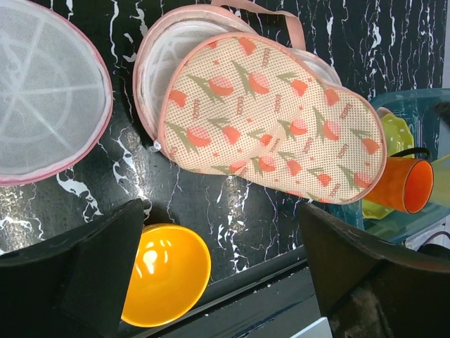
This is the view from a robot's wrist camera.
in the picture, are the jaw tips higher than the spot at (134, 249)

yes

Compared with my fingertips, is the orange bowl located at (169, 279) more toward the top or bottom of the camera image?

bottom

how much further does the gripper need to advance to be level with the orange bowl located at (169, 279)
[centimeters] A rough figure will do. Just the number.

3

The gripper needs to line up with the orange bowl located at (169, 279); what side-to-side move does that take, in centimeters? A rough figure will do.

left 6

